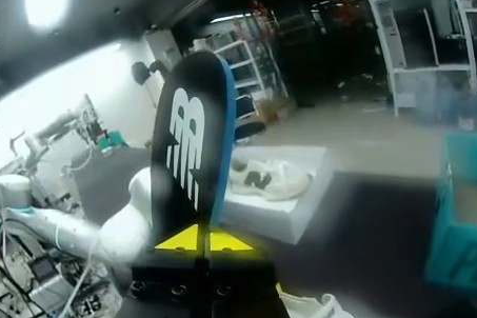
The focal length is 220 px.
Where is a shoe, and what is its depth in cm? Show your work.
Position in the image: (271, 179)
Edge pixels: (269, 200), (270, 161)
Span in the image = √((270 - 269)² + (200 - 161)²) = 39 px
Real span ≈ 11.7 cm
Distance from the camera = focal length × real span / span in the image = 220 × 11.7 / 39 = 66.0 cm
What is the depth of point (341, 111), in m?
2.804
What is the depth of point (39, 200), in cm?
278.2
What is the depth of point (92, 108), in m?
1.492
